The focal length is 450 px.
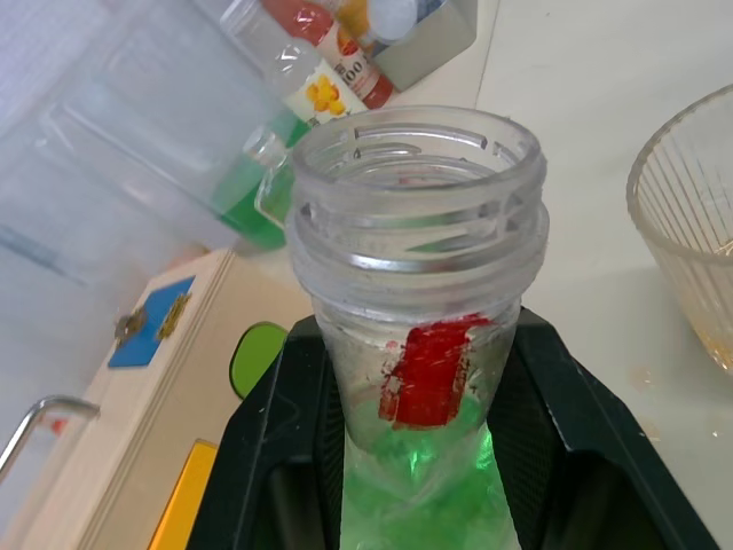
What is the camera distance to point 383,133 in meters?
0.072

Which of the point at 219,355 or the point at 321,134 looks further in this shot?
the point at 219,355

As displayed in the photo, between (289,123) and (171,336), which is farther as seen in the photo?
(289,123)

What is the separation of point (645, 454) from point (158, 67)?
1.545 feet

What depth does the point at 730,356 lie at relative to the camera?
155mm

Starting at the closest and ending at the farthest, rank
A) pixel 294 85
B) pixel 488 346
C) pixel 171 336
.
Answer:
pixel 488 346 → pixel 171 336 → pixel 294 85

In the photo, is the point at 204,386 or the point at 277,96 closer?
the point at 204,386

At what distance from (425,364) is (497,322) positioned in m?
0.012

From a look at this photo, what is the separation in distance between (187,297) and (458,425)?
0.698ft

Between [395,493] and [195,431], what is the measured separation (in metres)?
0.180

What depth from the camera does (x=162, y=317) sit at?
0.261m

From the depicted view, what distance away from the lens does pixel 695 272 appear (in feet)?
0.408

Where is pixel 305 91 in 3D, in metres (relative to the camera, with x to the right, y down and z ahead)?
(-0.061, -0.182, 0.449)

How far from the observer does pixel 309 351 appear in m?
0.071

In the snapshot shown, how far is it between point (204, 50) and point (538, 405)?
0.479 m

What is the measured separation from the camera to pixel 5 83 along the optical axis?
479 millimetres

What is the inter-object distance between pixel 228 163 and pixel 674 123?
0.381 meters

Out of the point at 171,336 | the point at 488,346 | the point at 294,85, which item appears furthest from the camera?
the point at 294,85

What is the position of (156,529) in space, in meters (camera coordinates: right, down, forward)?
(-0.100, 0.122, 0.210)

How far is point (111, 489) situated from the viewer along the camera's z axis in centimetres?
20.3

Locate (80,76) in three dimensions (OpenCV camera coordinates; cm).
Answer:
(-24.2, -16.6, 37.6)

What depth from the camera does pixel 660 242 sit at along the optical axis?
126mm

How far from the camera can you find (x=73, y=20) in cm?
50.1
